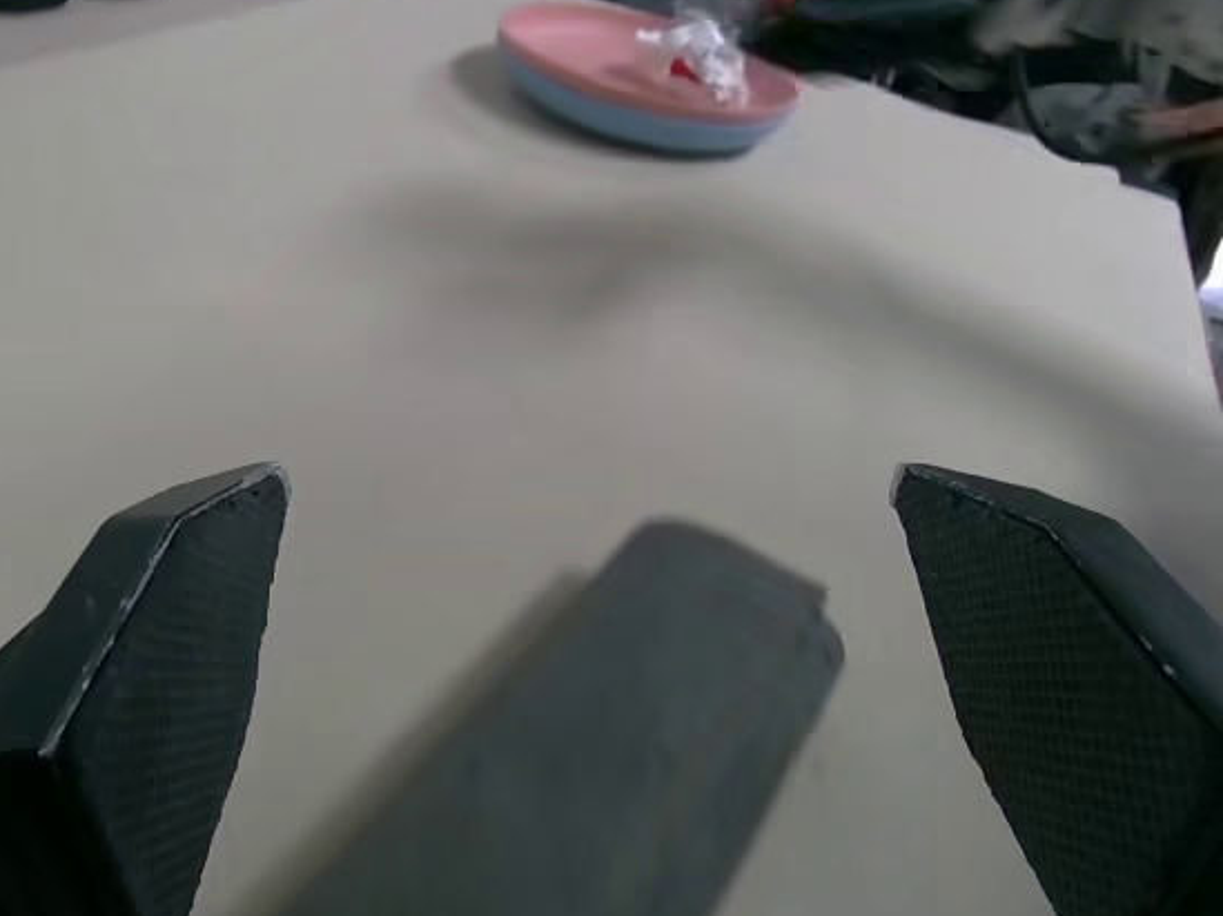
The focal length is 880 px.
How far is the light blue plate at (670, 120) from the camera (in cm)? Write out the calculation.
Actual size: about 14.2 cm
Opposite edges: (515, 84), (760, 141)
Apparent size = sqrt((760 - 515)^2 + (141 - 84)^2) = 252 px
Depth = focal length * actual size / apparent size = 880 * 14.2 / 252 = 49.6 cm
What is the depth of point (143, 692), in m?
0.066
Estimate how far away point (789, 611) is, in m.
0.240
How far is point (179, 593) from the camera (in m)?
0.073
